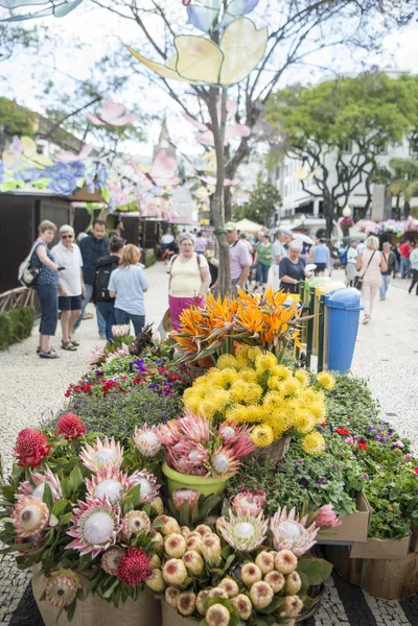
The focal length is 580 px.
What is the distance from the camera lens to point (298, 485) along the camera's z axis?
8.63 ft

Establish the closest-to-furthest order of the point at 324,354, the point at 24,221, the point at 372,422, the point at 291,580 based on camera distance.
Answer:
1. the point at 291,580
2. the point at 372,422
3. the point at 324,354
4. the point at 24,221

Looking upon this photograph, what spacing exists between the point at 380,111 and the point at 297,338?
35659 millimetres

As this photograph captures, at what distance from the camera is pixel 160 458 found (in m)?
2.65

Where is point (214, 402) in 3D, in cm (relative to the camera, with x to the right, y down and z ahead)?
(3, 42, 272)

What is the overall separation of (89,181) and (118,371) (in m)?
8.20

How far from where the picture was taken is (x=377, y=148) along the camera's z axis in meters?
39.0

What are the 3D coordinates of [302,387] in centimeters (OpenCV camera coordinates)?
(45, 36, 283)

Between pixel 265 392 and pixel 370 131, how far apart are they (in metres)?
37.9

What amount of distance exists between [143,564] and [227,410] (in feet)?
2.71

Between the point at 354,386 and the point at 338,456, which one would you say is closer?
the point at 338,456

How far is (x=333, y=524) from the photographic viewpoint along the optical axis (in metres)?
2.42

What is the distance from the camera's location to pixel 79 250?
9.01 m

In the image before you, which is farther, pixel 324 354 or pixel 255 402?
pixel 324 354

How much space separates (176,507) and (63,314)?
6.19 meters

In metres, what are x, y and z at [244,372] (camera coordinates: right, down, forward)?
(0.17, 0.29, 2.85)

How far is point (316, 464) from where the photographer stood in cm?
281

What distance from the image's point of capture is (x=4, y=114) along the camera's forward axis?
28.9m

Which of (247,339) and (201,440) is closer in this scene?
(201,440)

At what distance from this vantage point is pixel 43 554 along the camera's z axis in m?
2.18

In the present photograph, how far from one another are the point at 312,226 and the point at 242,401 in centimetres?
6114

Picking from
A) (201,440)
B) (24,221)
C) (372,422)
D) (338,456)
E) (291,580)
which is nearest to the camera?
(291,580)

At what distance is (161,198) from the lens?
25.4 m
